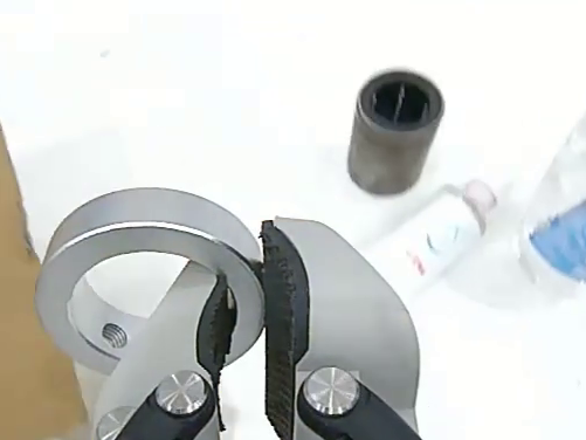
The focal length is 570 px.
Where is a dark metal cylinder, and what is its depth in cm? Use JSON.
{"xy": [399, 109], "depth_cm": 34.9}
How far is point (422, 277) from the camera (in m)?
0.333
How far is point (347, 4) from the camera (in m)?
0.459
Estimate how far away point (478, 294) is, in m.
0.355
